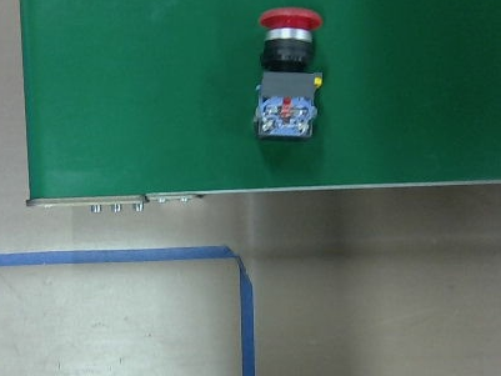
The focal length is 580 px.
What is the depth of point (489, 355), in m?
0.46
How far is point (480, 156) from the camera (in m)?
0.38
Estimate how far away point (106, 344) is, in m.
0.46
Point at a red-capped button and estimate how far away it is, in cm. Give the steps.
Location: (301, 18)
Edge pixels: (260, 17), (321, 19)
Span in pixels = sqrt((321 - 260)**2 + (19 - 17)**2) = 61 px
True span ~ 4.0 cm
Distance from the camera = focal length * true span / span in pixels = 580 * 4.0 / 61 = 38.0 cm
